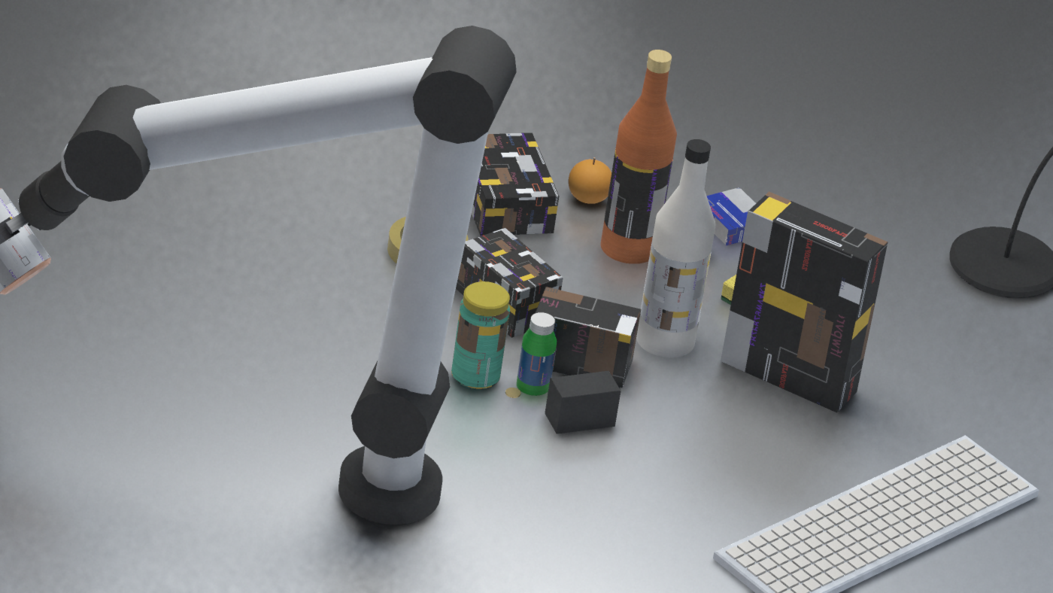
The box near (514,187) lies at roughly 5.45 m from the camera.
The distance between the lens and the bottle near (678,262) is 5.20 m.
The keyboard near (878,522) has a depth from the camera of 5.03 m.
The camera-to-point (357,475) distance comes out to 4.96 m.
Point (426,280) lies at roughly 4.76 m from the camera.
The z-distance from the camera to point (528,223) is 5.46 m.
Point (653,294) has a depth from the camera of 5.25 m.
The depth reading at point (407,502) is 4.93 m.
